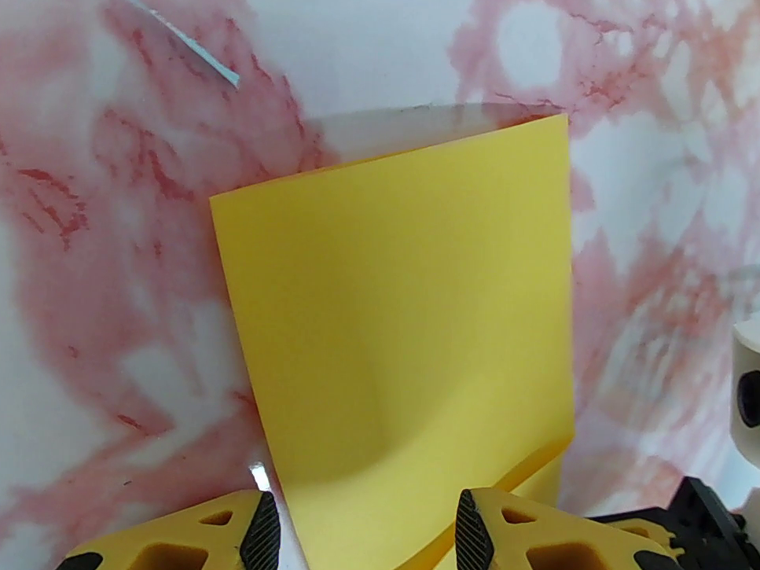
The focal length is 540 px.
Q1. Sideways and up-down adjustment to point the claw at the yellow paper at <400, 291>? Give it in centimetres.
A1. Centering the claw on the yellow paper at <400, 291> means moving it 1 centimetre right and 3 centimetres up.

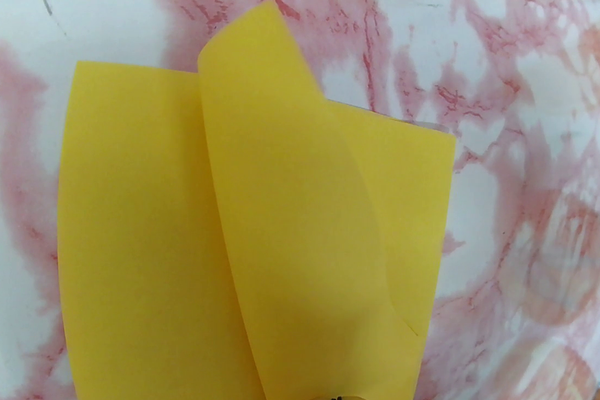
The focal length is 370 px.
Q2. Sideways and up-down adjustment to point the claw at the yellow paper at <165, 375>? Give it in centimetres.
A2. Centering the claw on the yellow paper at <165, 375> means moving it 3 centimetres left and 3 centimetres up.

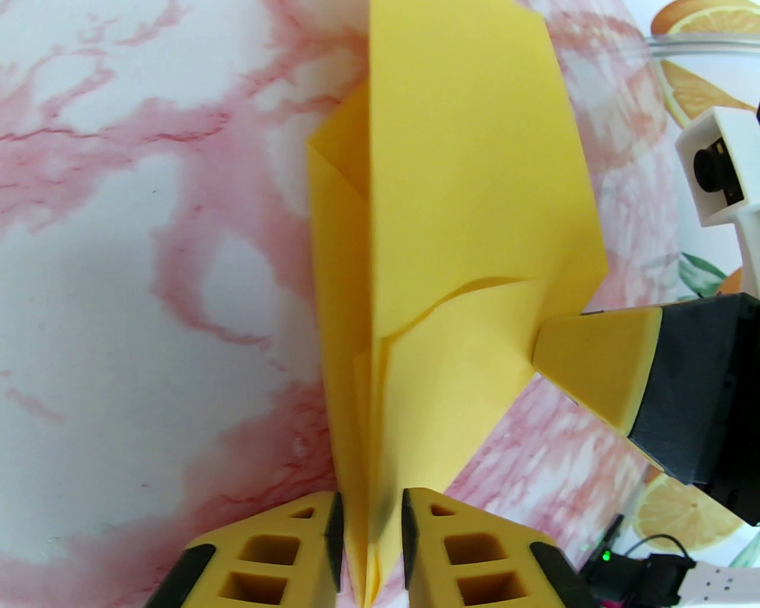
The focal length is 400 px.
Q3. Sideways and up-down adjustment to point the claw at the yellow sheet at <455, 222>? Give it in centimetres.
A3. Centering the claw on the yellow sheet at <455, 222> means moving it 3 centimetres right and 6 centimetres up.

